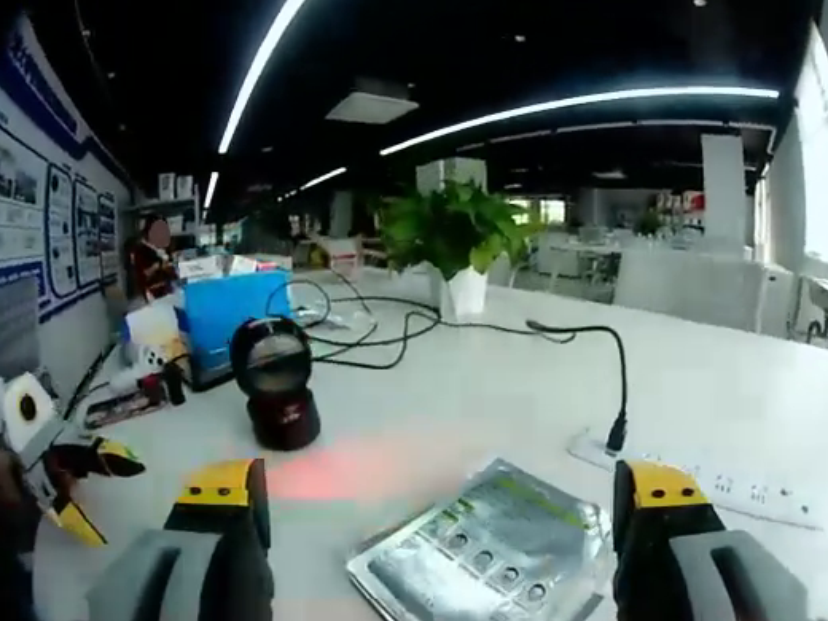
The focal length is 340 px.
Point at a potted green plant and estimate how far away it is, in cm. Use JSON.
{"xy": [453, 238], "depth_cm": 70.0}
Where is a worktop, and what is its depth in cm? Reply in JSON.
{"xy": [449, 389], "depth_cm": 44.1}
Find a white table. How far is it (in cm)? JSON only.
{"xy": [449, 421], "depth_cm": 36.7}
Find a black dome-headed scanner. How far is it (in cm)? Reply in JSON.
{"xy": [281, 400], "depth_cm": 30.0}
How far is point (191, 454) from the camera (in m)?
0.26
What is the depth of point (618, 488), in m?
0.09
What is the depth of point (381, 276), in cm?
141.0
